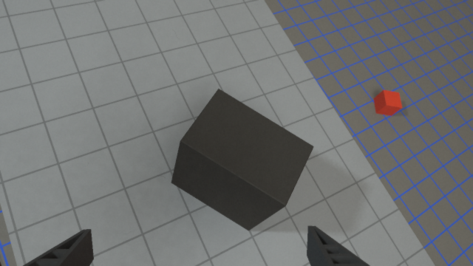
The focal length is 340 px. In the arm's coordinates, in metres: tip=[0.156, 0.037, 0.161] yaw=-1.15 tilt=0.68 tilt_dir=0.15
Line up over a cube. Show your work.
Cube: at (387, 103)
Spot straight below the gripper: below the picture
Offset right in the picture ~ 0.234 m
Offset up in the picture ~ 0.179 m
Picture right, in the arm's axes = (cos(yaw), sin(yaw)) = (cos(-1.15), sin(-1.15)) = (0.408, -0.913)
Picture up, in the arm's axes = (-sin(yaw), cos(yaw)) = (0.913, 0.408)
Move = offset right * picture right + offset up * picture up = 0.234 * (0.408, -0.913) + 0.179 * (0.913, 0.408) = (0.259, -0.141) m
Goal = tip + move = (0.156, 0.037) + (0.259, -0.141) = (0.415, -0.104) m
Length of the move = sqrt(0.259**2 + (-0.141)**2) = 0.295 m
Lined up to begin with (within 0.02 m)? 0.295 >= 0.02, so no
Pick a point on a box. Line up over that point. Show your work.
Box: at (239, 161)
Spot straight below the gripper: below the picture
Offset right in the picture ~ 0.036 m
Offset up in the picture ~ 0.064 m
Picture right, in the arm's axes = (cos(yaw), sin(yaw)) = (cos(-1.15), sin(-1.15)) = (0.408, -0.913)
Picture up, in the arm's axes = (-sin(yaw), cos(yaw)) = (0.913, 0.408)
Move = offset right * picture right + offset up * picture up = 0.036 * (0.408, -0.913) + 0.064 * (0.913, 0.408) = (0.073, -0.007) m
Goal = tip + move = (0.156, 0.037) + (0.073, -0.007) = (0.229, 0.030) m
Length of the move = sqrt(0.073**2 + (-0.007)**2) = 0.073 m
Lined up to begin with (within 0.02 m)? 0.073 >= 0.02, so no
